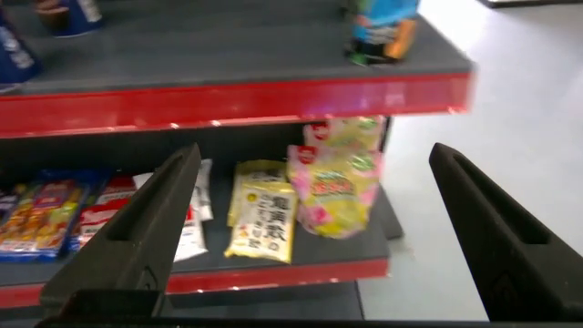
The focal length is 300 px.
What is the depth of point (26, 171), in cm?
76.9
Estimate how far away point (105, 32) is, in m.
0.410
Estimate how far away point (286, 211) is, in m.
0.677
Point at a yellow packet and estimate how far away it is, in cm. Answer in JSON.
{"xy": [264, 219], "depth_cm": 66.0}
